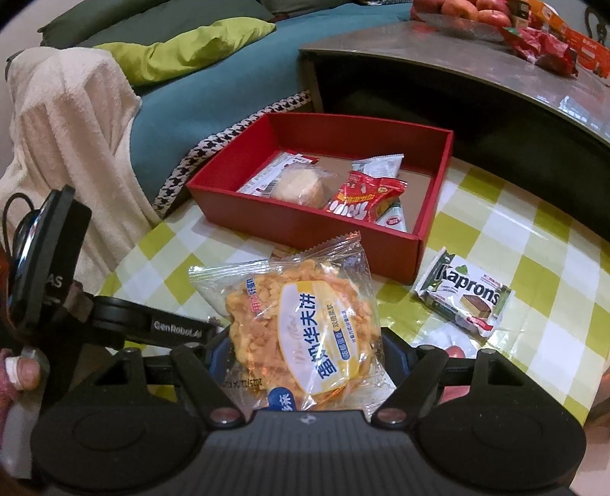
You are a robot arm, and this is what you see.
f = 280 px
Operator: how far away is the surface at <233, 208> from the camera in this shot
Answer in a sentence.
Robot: The z-distance from the camera to the surface at <233, 208> is 31.4 centimetres.
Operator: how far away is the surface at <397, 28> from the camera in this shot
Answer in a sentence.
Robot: The z-distance from the camera to the surface at <397, 28> is 42.3 centimetres.
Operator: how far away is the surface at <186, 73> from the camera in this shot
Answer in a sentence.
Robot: The z-distance from the camera to the surface at <186, 73> is 40.7 centimetres.
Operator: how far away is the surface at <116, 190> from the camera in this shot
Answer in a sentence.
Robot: The z-distance from the camera to the surface at <116, 190> is 32.7 centimetres.
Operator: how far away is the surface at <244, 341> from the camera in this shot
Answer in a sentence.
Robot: The z-distance from the camera to the surface at <244, 341> is 11.5 centimetres.
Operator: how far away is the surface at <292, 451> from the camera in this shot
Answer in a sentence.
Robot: The z-distance from the camera to the surface at <292, 451> is 4.5 centimetres.
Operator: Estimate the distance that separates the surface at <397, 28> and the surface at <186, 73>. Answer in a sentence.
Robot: Between the surface at <397, 28> and the surface at <186, 73>, the distance is 44.3 centimetres.
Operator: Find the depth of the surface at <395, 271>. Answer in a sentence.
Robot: Measured from the camera, the surface at <395, 271> is 25.6 centimetres away.
